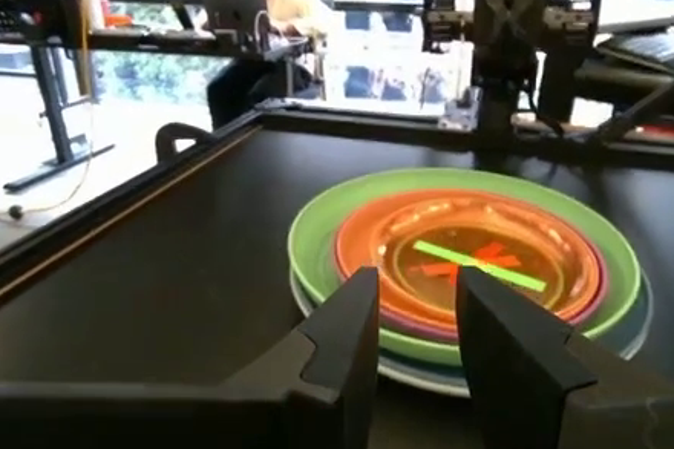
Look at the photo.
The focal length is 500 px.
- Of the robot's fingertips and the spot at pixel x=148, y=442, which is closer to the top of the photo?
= the robot's fingertips
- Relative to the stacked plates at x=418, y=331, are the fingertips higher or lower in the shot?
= higher
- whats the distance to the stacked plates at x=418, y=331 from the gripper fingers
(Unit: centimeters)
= 17.8
